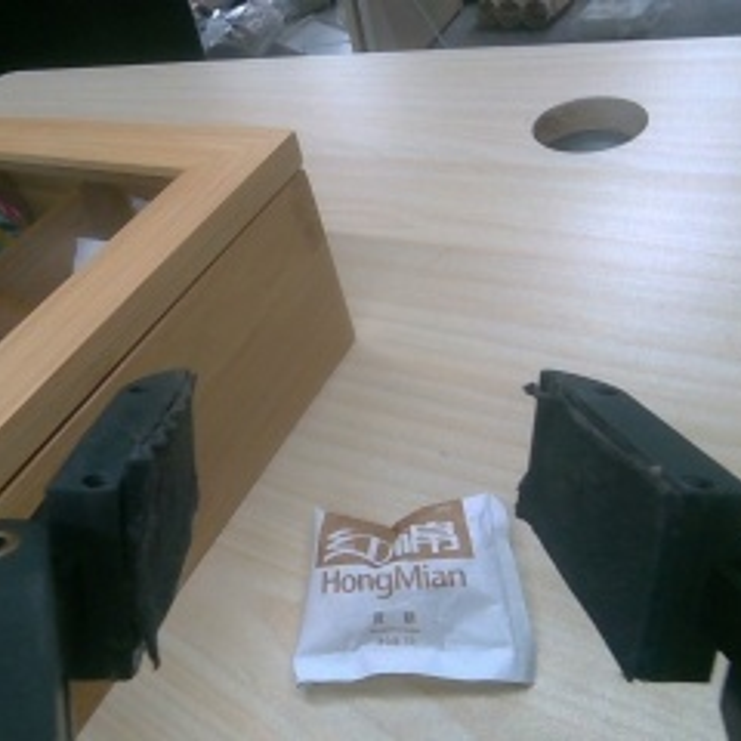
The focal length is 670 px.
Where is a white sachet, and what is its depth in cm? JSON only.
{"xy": [415, 591], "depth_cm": 16.7}
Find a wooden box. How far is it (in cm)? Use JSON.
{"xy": [112, 294], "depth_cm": 16.1}
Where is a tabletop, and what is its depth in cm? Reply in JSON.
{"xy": [730, 294], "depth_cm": 22.2}
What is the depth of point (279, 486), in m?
0.22
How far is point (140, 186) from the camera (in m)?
0.22
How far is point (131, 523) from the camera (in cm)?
7.3
